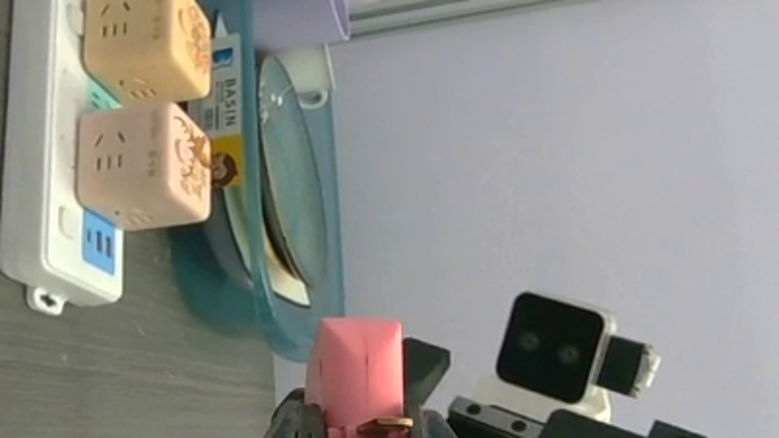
[request] Which image direction, left or right, takes a centred tool toward the beige adapter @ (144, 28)?
[reply] Left.
[request] From which side should air be blown at the beige adapter to move it toward the photo's middle, left or right?
[reply] Left.
